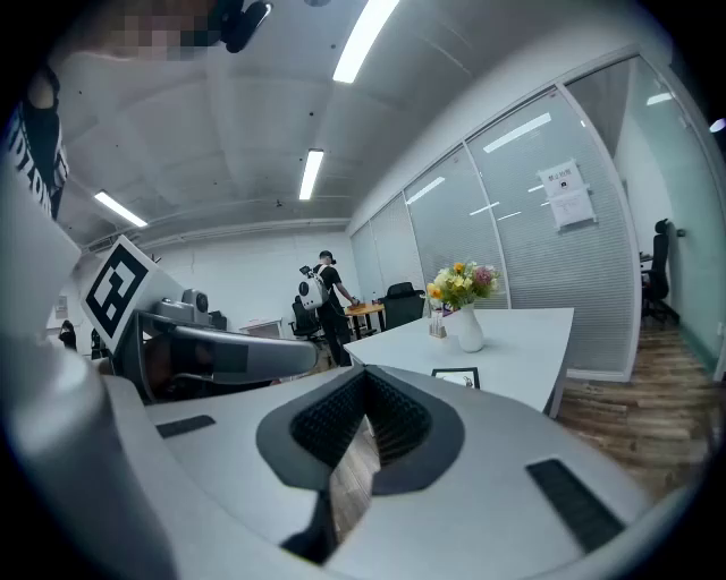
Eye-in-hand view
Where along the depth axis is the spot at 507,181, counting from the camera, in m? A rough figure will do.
The spot at 507,181 has a depth from the camera of 1.1 m.

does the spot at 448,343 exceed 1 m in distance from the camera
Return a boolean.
false

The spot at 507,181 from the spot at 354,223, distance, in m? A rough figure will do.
The distance from the spot at 507,181 to the spot at 354,223 is 3.4 m.

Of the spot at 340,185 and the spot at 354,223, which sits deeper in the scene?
Of the spot at 340,185 and the spot at 354,223, the one sitting further away is the spot at 354,223.

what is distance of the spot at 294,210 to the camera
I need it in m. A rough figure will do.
The spot at 294,210 appears at a camera distance of 3.8 m.

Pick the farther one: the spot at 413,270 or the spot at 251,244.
Between the spot at 413,270 and the spot at 251,244, the more distant from the lens is the spot at 251,244.

